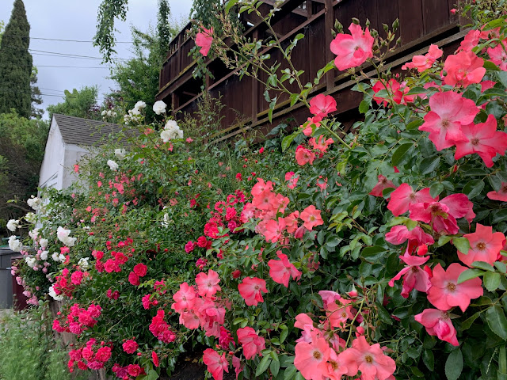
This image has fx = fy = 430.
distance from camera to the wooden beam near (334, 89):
4.3 meters
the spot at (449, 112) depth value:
2.4 meters
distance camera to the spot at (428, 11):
3.9 meters
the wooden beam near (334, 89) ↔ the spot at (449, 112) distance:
2.0 meters
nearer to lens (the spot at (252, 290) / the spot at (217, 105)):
the spot at (252, 290)
